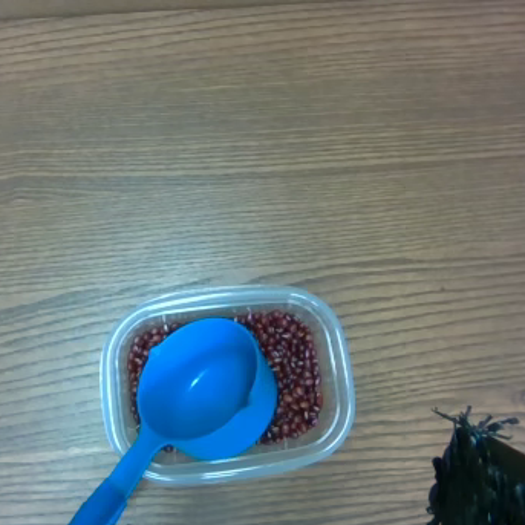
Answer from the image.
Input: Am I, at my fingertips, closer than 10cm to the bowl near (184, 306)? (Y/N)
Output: N
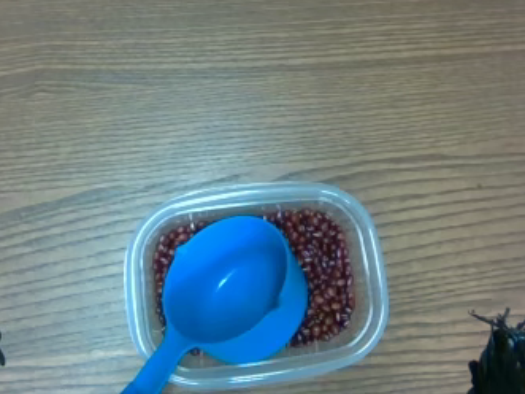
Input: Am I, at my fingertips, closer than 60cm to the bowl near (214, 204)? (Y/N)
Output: Y
